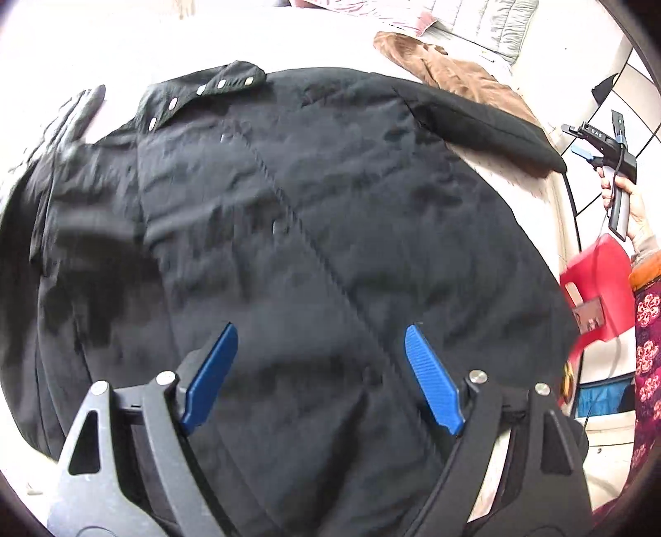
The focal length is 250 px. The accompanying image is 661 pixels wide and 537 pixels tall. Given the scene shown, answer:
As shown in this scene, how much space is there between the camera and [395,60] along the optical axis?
0.470 metres

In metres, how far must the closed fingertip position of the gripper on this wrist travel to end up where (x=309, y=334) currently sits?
0.063

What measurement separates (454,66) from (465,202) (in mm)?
482

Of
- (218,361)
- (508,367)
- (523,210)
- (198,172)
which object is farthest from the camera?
(523,210)

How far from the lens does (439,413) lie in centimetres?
6.5

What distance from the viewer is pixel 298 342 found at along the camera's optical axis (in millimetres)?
185

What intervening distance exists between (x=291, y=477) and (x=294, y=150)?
1.062ft

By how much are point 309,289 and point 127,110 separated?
0.556m

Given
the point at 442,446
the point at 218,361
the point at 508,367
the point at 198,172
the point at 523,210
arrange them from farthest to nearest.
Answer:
the point at 523,210 > the point at 198,172 > the point at 508,367 > the point at 442,446 > the point at 218,361

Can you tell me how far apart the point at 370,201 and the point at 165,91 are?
378 mm

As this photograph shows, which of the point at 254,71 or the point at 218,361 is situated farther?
the point at 254,71

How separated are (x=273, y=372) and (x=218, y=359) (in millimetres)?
100

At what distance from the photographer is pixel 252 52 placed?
47.1 centimetres

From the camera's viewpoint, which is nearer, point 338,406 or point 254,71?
point 338,406

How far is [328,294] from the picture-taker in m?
0.210

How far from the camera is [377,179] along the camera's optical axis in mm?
275

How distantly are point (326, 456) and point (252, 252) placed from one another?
0.603 ft

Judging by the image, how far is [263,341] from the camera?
18.0 cm

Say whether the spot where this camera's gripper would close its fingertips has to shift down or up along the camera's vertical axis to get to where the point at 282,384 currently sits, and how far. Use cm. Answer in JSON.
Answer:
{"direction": "down", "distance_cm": 5.7}

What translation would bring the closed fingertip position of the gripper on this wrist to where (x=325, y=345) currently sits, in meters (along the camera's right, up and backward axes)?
(0.004, -0.030, -0.056)

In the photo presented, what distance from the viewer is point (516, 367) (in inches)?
7.46

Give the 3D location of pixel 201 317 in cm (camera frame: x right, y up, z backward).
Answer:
(-9.4, -4.6, -18.4)

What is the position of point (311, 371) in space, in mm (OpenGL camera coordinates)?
(-6, -83, -179)

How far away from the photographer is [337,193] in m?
0.259

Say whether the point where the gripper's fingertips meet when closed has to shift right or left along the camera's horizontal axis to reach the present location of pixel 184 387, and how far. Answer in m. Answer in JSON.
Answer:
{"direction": "left", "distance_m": 0.041}

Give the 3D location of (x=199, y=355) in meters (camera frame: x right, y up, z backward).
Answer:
(-0.044, -0.034, -0.080)
